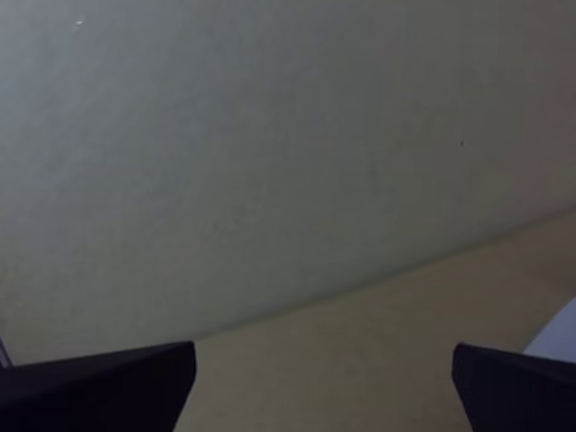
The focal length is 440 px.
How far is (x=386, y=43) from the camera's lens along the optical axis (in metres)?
0.556

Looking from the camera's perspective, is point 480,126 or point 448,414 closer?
point 448,414

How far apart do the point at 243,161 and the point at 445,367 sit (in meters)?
0.346

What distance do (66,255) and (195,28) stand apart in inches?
13.47

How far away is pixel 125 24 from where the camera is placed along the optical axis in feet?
1.655

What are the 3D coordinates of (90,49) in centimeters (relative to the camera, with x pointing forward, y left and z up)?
(50.1, 26.2, 22.0)

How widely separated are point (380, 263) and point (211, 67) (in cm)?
34.5

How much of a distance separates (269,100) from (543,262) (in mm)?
407

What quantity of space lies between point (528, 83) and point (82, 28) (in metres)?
0.651

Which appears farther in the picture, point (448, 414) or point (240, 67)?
point (240, 67)

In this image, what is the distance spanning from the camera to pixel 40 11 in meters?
0.478

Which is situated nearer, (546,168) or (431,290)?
(431,290)

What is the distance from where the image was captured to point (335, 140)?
0.562 m

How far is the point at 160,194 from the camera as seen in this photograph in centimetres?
54.1

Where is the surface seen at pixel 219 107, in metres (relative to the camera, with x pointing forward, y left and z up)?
(0.539, 0.087, 0.138)

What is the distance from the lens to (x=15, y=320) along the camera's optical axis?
528 mm

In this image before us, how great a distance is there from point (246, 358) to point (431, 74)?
448 mm

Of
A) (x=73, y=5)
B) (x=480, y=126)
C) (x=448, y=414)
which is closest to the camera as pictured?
(x=448, y=414)

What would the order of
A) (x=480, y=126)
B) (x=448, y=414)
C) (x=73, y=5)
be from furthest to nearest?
(x=480, y=126) → (x=73, y=5) → (x=448, y=414)

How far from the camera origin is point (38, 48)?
486 millimetres

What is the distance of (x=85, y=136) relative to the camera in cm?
51.6

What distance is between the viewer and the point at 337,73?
1.817 feet

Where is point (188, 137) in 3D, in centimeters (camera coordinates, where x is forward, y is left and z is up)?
(53.8, 12.7, 9.9)
